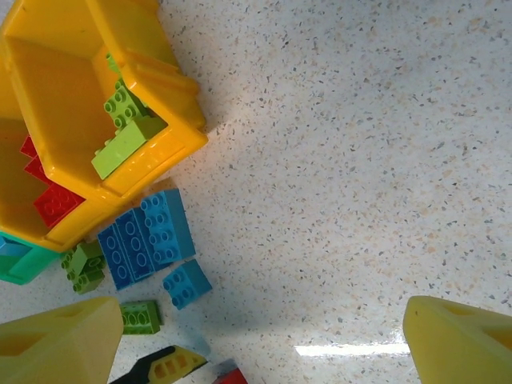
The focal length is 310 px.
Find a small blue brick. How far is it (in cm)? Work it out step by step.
Location: (109, 238)
Endpoints: (105, 229), (125, 286)
Apparent size = √((125 - 105)² + (286 - 229)²) = 60 px
True size ≈ 6.1 cm
Distance from the camera = focal length × true size / apparent size = 310 × 6.1 / 60 = 31.5 cm
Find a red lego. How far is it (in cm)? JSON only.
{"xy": [58, 202], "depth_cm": 31.5}
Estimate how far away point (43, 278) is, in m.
0.440
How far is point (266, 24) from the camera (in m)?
0.232
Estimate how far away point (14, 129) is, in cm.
36.3
